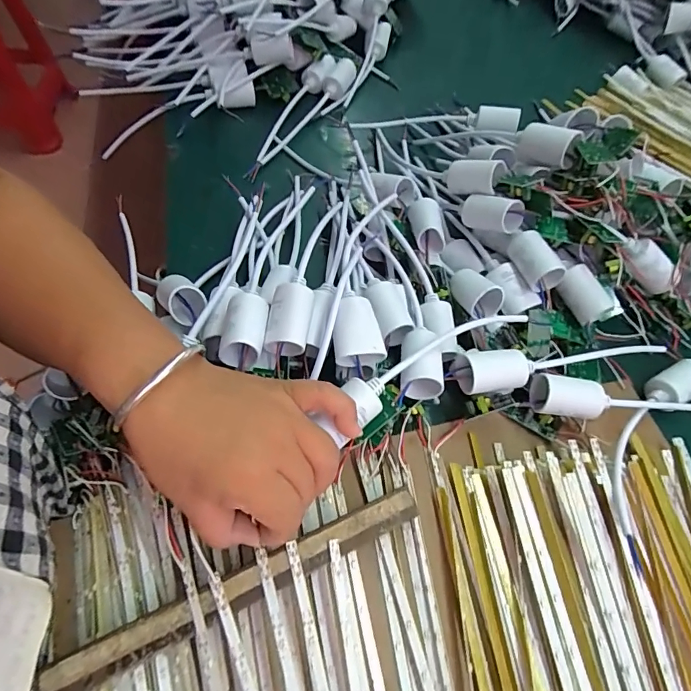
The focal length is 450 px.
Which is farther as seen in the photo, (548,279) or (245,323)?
(548,279)

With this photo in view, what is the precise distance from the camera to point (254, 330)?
28.4 centimetres

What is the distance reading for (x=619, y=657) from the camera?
0.24 meters

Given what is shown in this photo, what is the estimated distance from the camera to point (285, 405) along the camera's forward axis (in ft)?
0.82

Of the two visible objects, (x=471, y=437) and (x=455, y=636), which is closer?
(x=455, y=636)

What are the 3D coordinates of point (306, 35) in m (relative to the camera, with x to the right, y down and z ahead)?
(-0.045, -0.355, 0.518)

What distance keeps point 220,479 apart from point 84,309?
12.8cm

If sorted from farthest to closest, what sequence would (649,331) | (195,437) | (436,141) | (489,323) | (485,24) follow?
(485,24)
(436,141)
(649,331)
(489,323)
(195,437)

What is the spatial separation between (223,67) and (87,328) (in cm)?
40.3

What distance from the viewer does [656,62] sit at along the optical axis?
60.2cm

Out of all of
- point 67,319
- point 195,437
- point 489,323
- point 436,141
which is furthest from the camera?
point 436,141

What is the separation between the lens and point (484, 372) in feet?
1.02

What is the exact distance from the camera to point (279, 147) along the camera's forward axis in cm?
48.8

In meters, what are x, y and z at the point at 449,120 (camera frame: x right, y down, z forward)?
(0.114, -0.246, 0.495)

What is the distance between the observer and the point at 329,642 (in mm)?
259

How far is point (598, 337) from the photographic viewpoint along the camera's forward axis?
0.36 m

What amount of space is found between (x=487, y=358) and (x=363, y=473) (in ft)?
0.38

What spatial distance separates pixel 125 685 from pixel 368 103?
652mm

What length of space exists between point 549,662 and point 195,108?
569 mm

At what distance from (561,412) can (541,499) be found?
0.211 feet

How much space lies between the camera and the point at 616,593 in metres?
0.26

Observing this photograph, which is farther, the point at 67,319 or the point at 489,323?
the point at 489,323

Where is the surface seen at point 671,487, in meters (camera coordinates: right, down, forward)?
(0.225, 0.098, 0.312)
